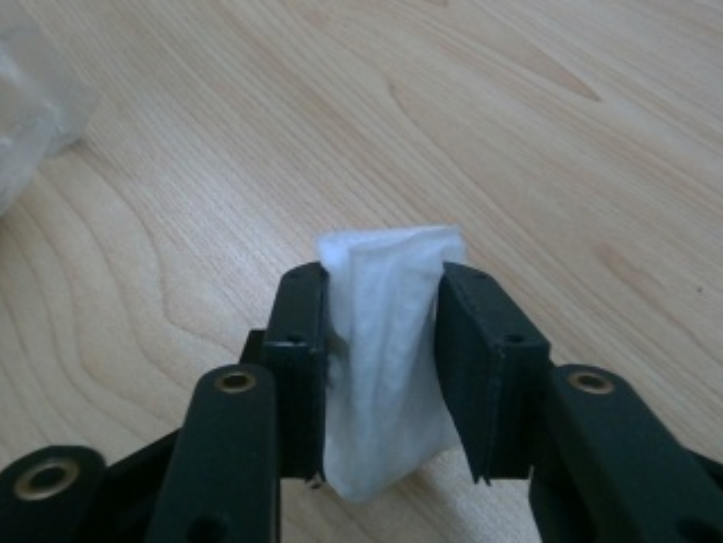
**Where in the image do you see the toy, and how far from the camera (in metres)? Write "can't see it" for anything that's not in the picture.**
can't see it

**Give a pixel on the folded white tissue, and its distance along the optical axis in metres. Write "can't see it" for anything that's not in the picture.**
x=382, y=340, 0.093 m

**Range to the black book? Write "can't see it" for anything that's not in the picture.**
can't see it

